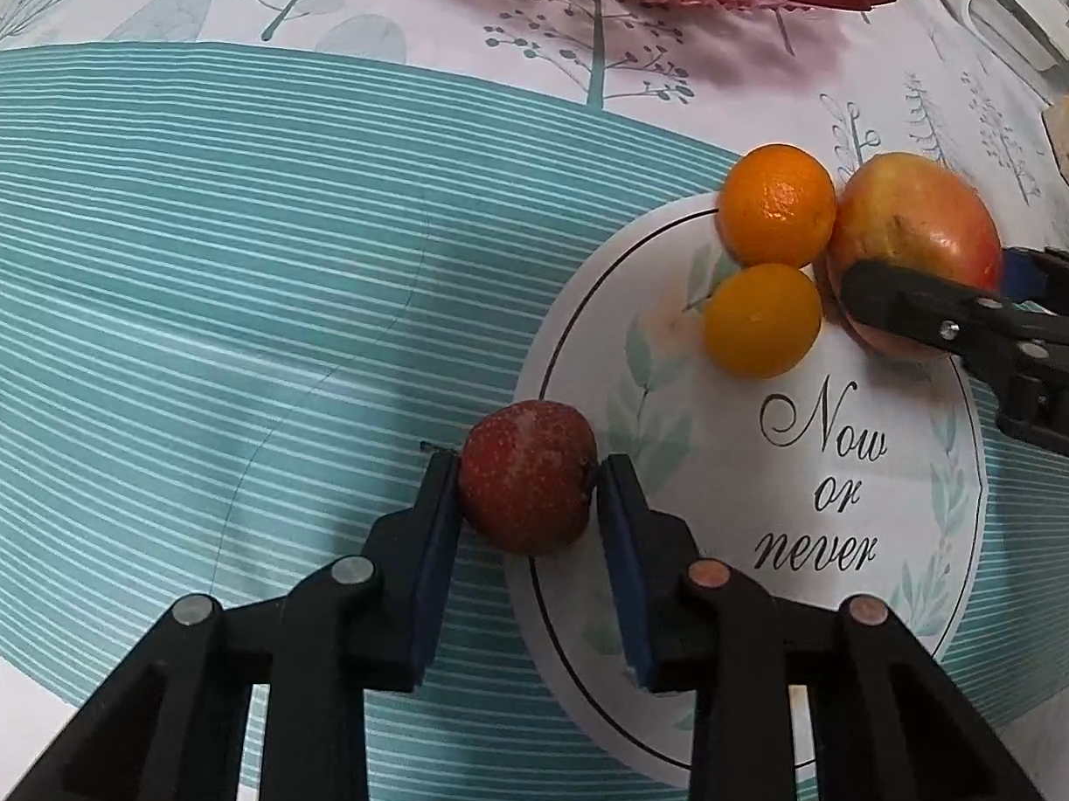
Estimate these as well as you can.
Operator: Which side of centre, right or left, is the only one the printed white circle is present in?
Robot: right
Operator: To find the printed white circle in a copy of this photo flipped top-to-bottom, should you look on the left or right?
Robot: right
Operator: Considering only the small dark-red fruit seen at (528, 490) and the printed white circle, is the small dark-red fruit seen at (528, 490) in the background or the foreground?
Robot: the foreground
